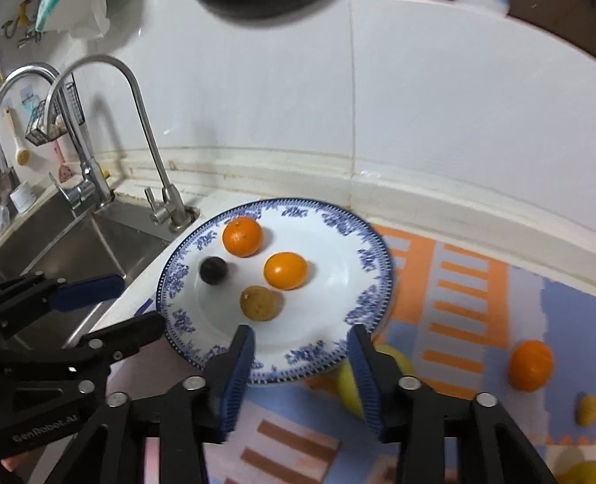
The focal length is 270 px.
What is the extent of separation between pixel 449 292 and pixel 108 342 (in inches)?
10.01

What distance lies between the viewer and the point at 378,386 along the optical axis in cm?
6.9

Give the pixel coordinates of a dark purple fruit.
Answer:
(213,269)

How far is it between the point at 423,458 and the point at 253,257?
9.50 inches

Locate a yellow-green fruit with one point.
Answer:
[583,482]

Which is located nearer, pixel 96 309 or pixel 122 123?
pixel 96 309

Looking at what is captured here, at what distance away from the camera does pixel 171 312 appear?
0.211m

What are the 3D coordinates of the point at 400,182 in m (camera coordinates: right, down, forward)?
(0.112, -0.067, 0.279)

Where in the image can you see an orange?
(284,271)

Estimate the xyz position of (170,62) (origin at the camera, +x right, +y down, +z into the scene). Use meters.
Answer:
(-0.184, -0.262, 0.297)

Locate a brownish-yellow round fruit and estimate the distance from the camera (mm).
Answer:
(260, 303), 203 mm

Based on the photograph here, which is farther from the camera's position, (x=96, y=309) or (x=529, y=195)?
(x=96, y=309)

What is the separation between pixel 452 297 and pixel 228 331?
0.195 m

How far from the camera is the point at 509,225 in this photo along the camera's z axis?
22.6 centimetres

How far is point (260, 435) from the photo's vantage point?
5.59 inches

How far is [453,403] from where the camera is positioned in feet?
0.192

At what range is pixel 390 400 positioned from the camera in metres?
0.063

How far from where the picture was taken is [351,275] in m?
0.235

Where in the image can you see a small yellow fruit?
(589, 409)

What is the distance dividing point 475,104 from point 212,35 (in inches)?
11.87

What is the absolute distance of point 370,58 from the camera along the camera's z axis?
0.688 ft

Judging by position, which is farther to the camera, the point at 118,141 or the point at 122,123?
the point at 118,141

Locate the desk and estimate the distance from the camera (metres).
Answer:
[464, 303], 0.203 metres
